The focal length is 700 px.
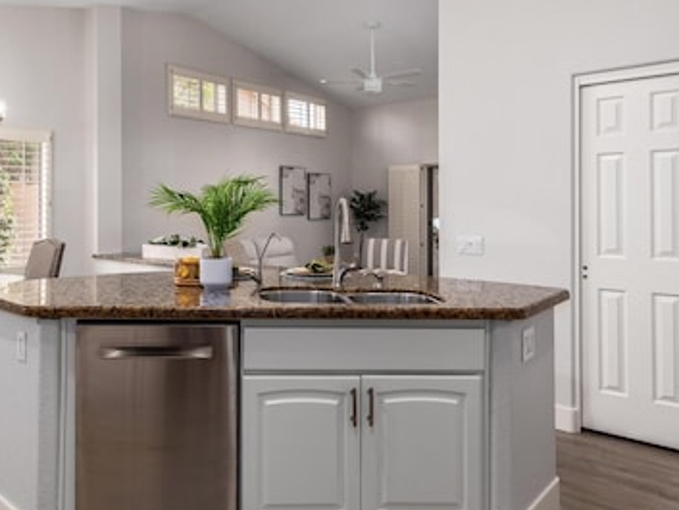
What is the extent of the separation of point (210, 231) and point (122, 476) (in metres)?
1.00

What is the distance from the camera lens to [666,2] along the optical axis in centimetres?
380

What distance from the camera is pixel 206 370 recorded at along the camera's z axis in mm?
2522

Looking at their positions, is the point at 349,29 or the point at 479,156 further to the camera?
the point at 349,29

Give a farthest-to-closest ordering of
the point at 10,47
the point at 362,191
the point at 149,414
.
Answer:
the point at 362,191
the point at 10,47
the point at 149,414

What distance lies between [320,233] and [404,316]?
25.5 feet

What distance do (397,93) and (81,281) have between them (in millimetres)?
7767

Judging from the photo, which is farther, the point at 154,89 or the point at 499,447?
the point at 154,89

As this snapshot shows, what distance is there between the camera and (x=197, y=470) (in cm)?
256

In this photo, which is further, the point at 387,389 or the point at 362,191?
the point at 362,191

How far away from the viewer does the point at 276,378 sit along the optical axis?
8.42 ft

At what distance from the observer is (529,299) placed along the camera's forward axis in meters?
2.78

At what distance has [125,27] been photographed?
7001 mm

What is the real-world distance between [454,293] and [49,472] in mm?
1680

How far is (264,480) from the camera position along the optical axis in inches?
102

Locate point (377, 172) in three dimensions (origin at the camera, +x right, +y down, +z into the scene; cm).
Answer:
(56, -126, 1079)

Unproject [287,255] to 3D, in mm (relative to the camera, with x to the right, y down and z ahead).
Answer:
(-685, -6, 9101)

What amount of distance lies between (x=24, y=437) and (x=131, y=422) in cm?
42

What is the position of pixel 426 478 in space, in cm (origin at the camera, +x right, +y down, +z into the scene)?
(30, 79, 267)

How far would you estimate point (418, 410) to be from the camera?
8.67 feet

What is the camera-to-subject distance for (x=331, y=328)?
2574mm

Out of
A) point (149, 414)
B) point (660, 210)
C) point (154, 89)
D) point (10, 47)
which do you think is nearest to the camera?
point (149, 414)

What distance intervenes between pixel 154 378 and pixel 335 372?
0.65m
